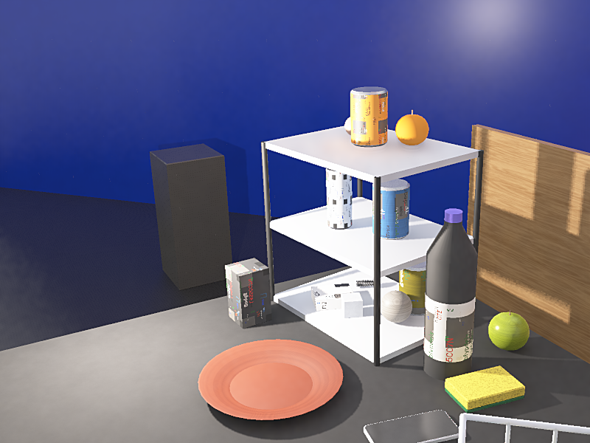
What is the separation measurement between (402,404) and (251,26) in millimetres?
3018

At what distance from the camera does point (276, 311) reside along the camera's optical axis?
1.542 meters

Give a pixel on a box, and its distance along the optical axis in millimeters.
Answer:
[248, 292], 1453 millimeters

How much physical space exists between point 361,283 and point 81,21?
10.970ft

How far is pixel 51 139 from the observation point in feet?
15.353

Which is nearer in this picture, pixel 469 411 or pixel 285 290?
pixel 469 411

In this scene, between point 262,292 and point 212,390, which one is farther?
point 262,292

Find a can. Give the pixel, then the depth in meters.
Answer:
[338, 199], 1.437 meters

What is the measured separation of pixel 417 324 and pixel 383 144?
1.239 feet

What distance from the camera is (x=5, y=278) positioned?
3472mm

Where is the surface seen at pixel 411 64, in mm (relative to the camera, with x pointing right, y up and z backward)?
(597, 806, -3563)

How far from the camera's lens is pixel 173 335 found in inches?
57.32

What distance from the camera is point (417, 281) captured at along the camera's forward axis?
4.721 feet

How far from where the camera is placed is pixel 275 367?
1317 mm

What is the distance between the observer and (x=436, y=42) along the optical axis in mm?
3476

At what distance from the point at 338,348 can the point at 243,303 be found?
0.224 meters

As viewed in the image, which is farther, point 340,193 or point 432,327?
point 340,193

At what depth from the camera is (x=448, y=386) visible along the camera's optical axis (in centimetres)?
121.5

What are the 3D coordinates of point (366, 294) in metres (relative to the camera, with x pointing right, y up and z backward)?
(0.161, -0.166, -1.573)
